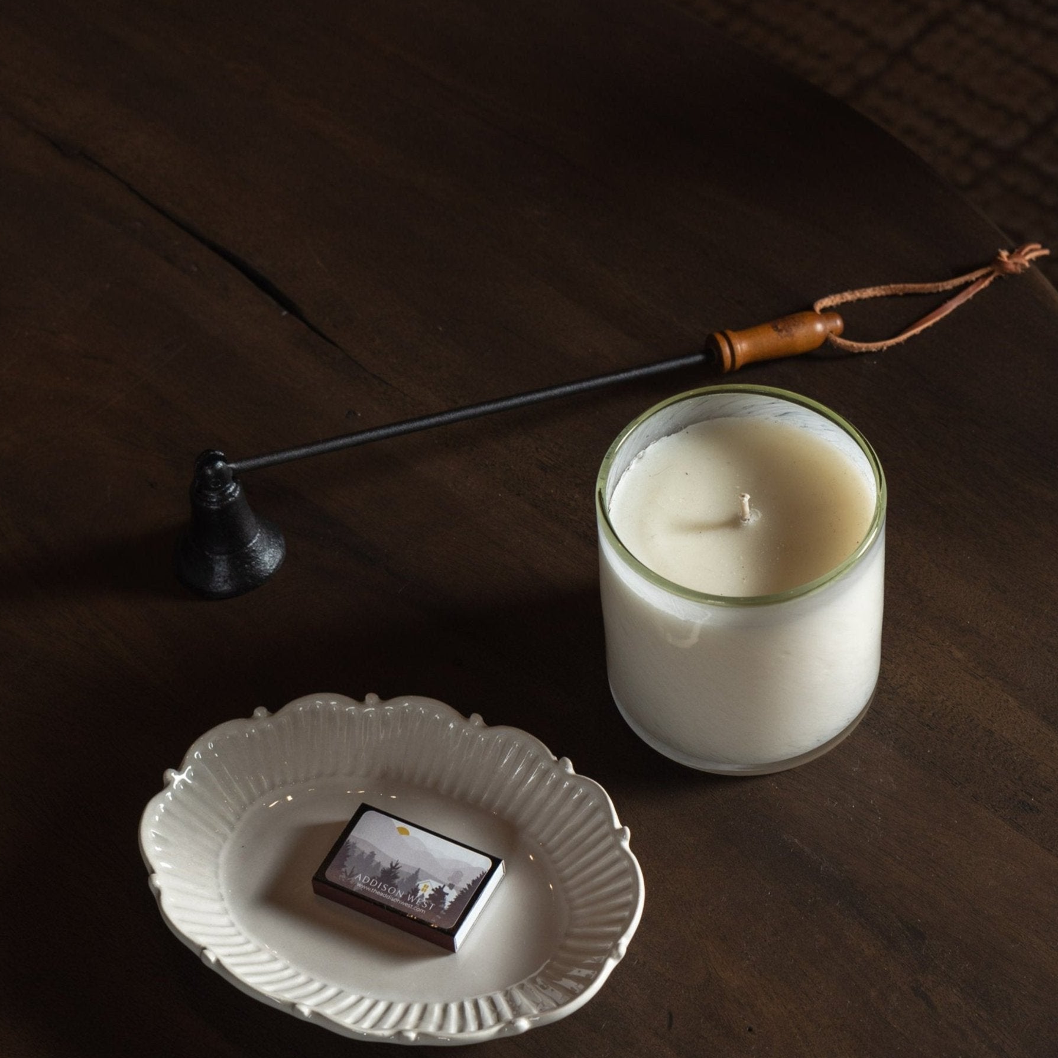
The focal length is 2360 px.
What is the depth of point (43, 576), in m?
0.882
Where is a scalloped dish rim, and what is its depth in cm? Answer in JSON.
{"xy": [316, 1011], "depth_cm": 74.8}
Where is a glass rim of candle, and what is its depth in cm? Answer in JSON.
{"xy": [752, 597], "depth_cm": 73.3}
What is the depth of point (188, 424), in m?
0.925
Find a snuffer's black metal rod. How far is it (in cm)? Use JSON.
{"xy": [468, 414], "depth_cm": 88.8}
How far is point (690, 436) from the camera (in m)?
0.785
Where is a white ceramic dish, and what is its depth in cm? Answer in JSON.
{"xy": [438, 783], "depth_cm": 81.5}
